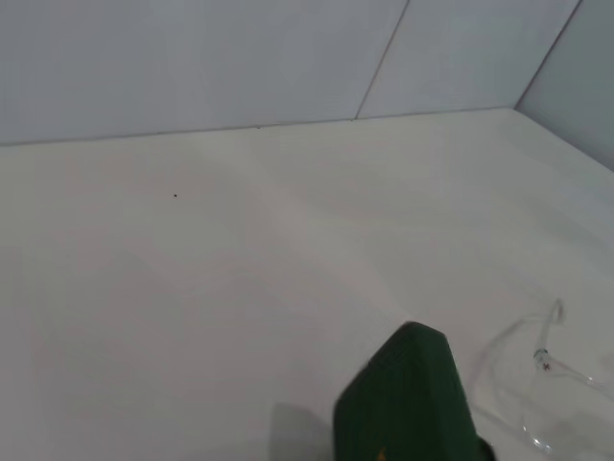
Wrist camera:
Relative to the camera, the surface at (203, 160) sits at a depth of 16.8 in.
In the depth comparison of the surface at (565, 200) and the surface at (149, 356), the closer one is the surface at (149, 356).
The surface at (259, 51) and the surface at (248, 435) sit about 11.1 in from each other.
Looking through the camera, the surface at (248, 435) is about 10.2 in away.
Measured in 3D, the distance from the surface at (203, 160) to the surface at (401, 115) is 11.4 in.
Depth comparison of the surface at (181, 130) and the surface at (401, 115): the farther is the surface at (401, 115).
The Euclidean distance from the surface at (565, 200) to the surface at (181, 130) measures 16.6 in.
